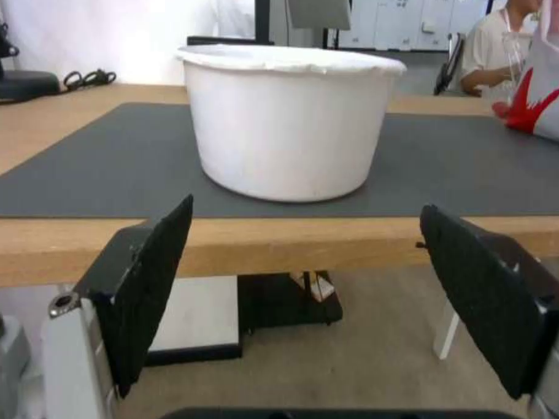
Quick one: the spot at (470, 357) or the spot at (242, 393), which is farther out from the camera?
spot at (470, 357)
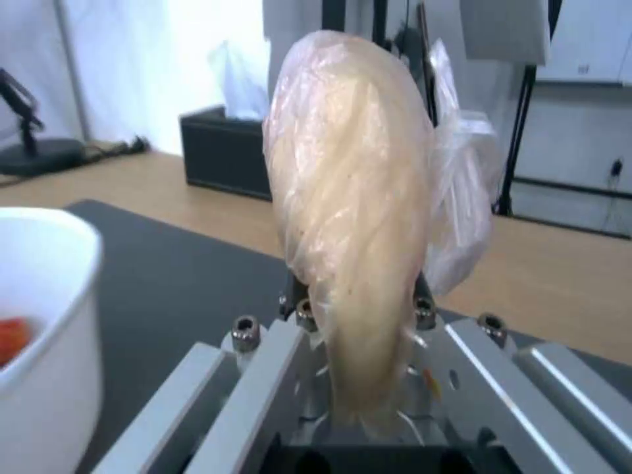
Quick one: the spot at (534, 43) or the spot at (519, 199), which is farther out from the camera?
spot at (519, 199)
